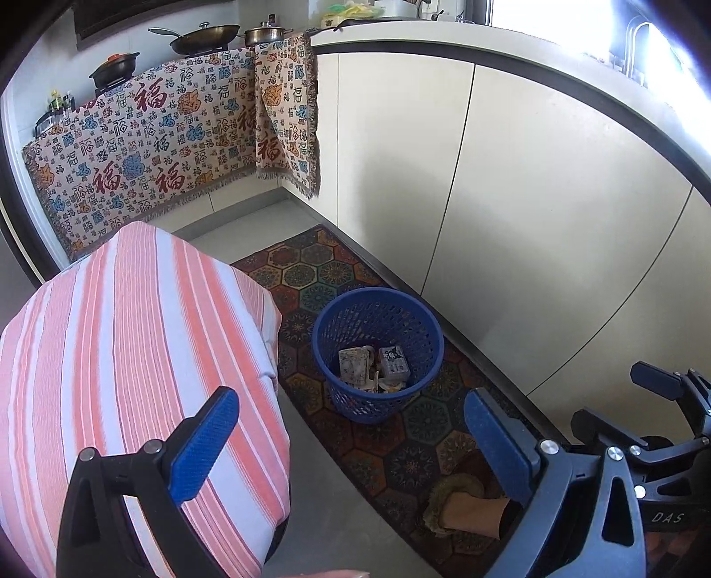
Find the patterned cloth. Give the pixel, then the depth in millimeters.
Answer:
[147,147], 644 millimeters

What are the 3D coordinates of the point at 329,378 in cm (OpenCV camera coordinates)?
(-3.7, 12.3, 46.4)

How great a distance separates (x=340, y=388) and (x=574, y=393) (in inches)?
20.59

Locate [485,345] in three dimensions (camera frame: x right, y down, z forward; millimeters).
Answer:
(350, 96, 642)

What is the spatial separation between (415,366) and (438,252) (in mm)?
286

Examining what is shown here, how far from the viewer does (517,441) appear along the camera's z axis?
0.067m

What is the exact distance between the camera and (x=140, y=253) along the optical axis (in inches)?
12.89

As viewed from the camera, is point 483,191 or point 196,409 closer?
point 196,409

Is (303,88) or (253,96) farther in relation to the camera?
(253,96)

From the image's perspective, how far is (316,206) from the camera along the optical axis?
103.5cm

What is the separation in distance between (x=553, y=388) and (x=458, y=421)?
0.268 metres

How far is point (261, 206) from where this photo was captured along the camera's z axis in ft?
3.948

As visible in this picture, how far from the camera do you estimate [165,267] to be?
1.019 ft

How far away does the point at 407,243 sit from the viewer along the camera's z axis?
28.34 inches

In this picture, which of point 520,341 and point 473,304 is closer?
point 520,341

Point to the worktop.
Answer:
(444, 40)

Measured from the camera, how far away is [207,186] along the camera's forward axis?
93.8cm

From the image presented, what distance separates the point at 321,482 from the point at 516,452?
63.4 cm

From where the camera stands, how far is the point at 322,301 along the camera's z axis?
0.893 meters

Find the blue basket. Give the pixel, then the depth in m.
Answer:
(378,351), 0.719 m
